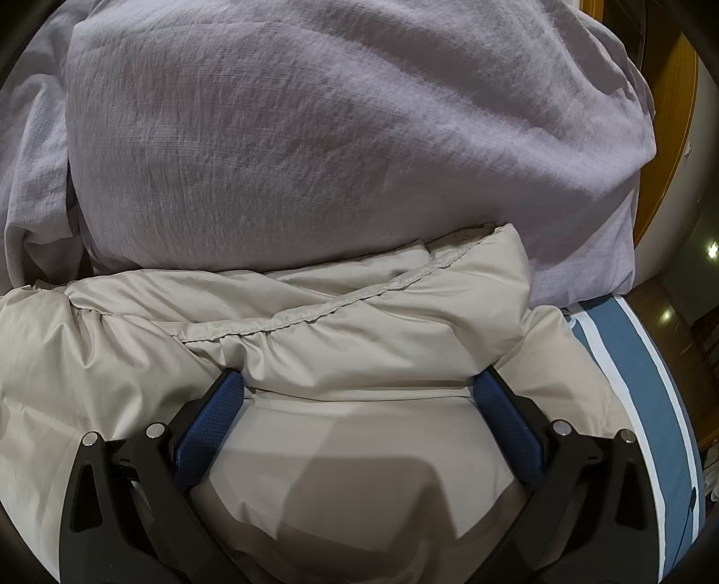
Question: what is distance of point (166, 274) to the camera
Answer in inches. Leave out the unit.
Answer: 3.7

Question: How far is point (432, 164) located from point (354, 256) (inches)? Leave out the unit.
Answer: 1.8

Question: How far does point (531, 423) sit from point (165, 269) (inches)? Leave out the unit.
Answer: 5.8

